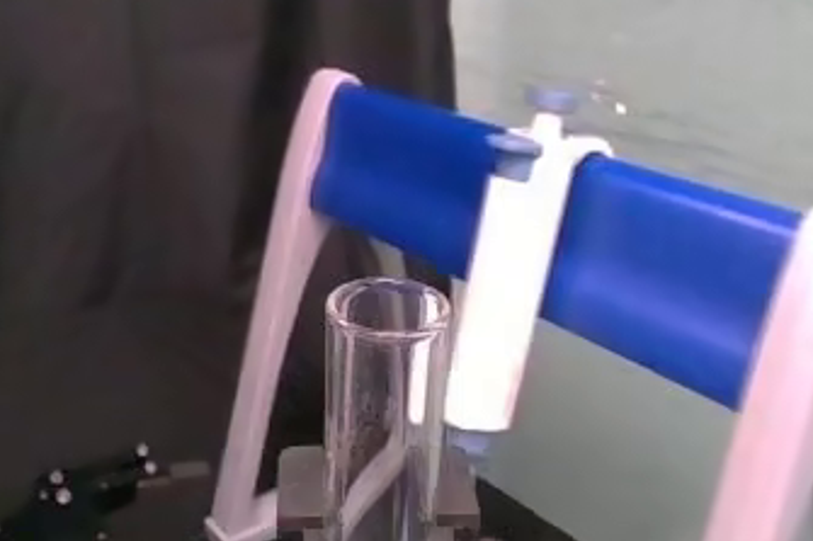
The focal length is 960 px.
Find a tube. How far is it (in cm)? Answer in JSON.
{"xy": [406, 462], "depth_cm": 13.8}
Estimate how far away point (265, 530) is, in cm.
56.1
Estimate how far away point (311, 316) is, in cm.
99.3
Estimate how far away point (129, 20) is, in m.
0.80
